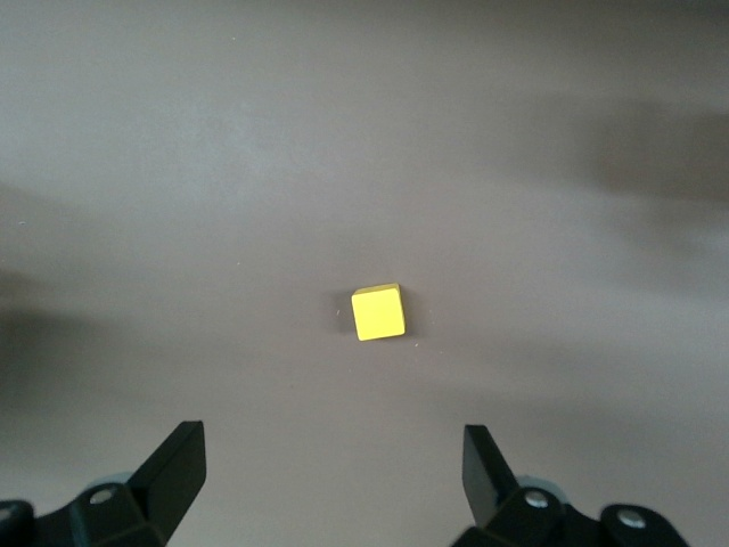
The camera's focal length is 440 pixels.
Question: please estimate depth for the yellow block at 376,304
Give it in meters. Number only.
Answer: 0.465

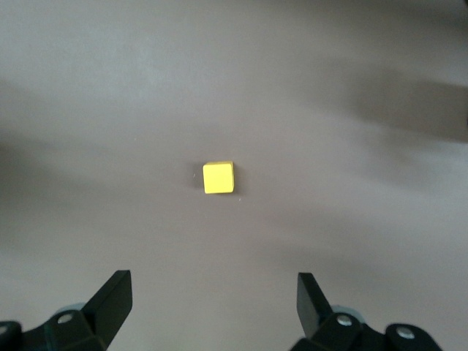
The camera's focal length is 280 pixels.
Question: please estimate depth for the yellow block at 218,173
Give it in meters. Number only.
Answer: 0.495

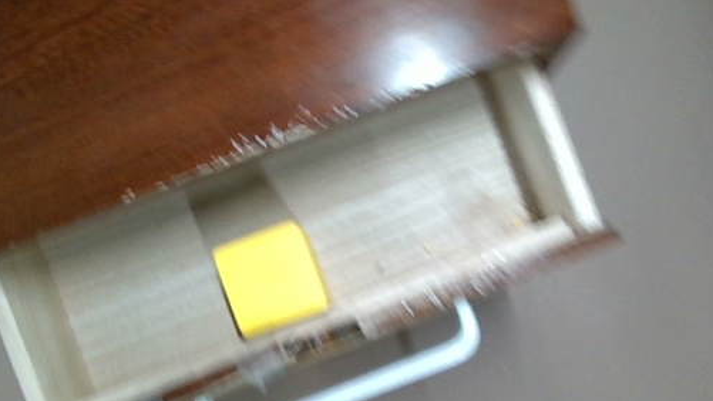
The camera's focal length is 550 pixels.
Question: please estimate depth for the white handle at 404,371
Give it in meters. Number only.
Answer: 0.317

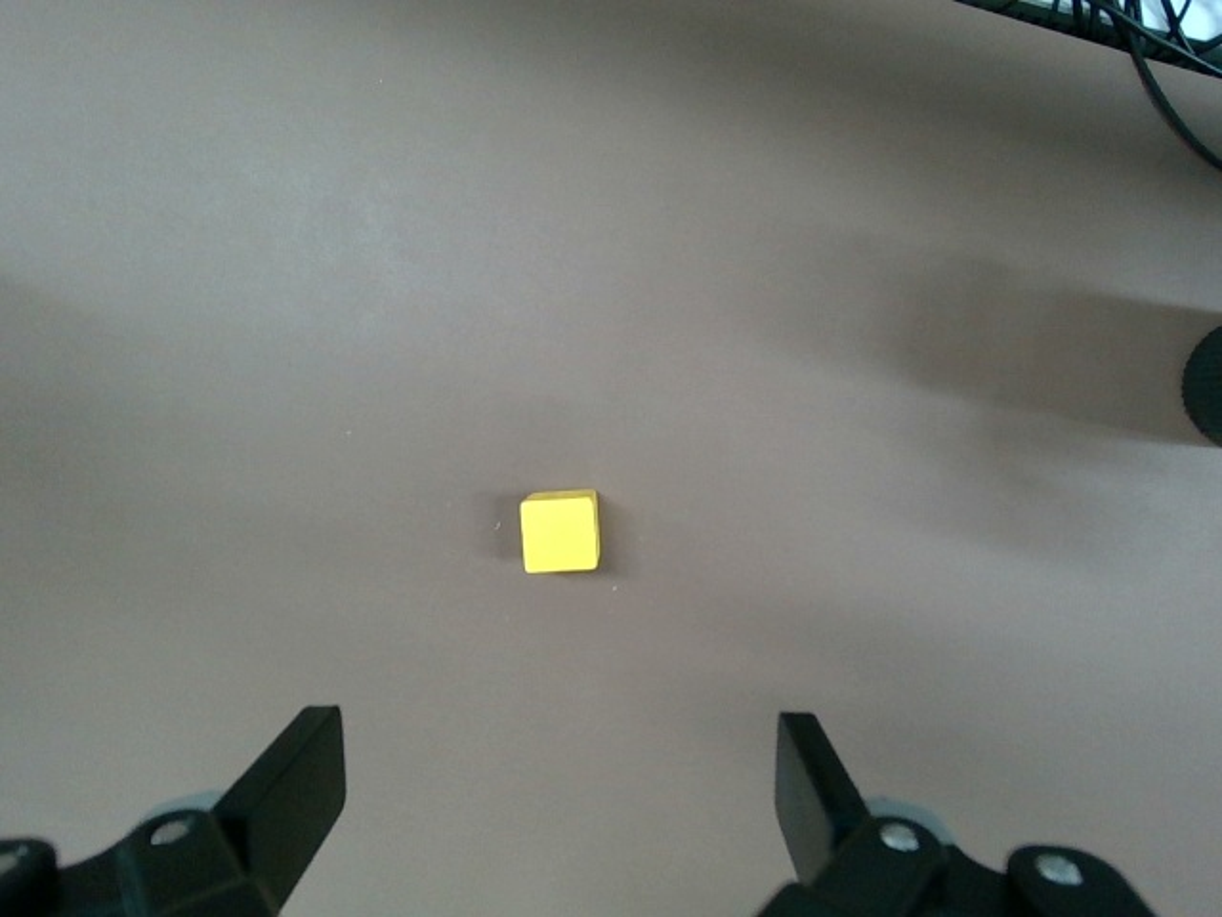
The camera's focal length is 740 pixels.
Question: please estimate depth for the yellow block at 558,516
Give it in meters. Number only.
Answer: 0.506

